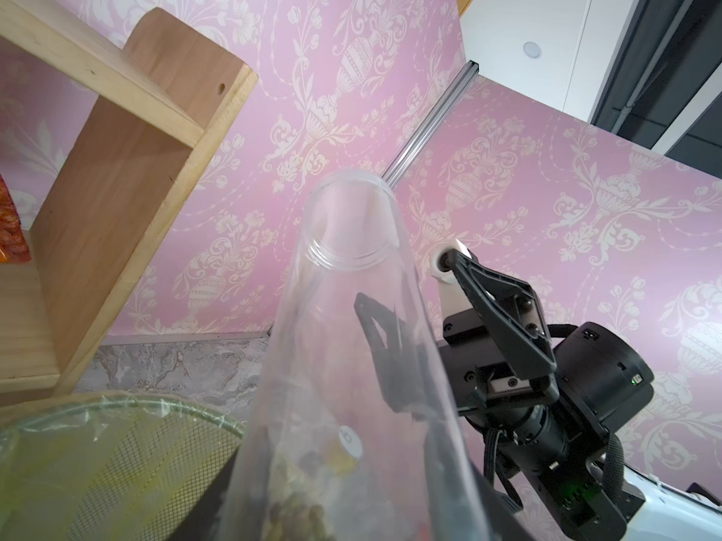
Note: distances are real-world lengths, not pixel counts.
As the crow flies, pixel 74,331 to pixel 600,193 is 36.3 inches.
As the crow flies, pixel 576,161 to pixel 6,118 is 39.1 inches.
Pixel 436,110 is at a depth of 34.0 inches.
The depth of pixel 105,511 is 8.5 inches.
